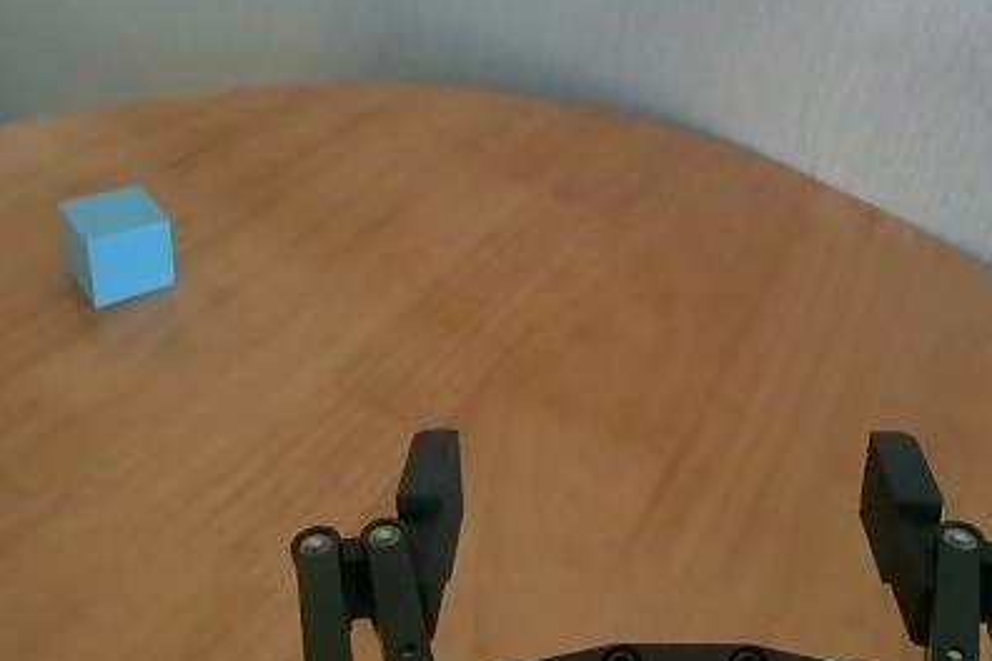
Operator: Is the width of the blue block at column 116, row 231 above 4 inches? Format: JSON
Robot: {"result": false}
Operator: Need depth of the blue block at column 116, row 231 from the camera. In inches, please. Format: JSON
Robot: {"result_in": 14.1}
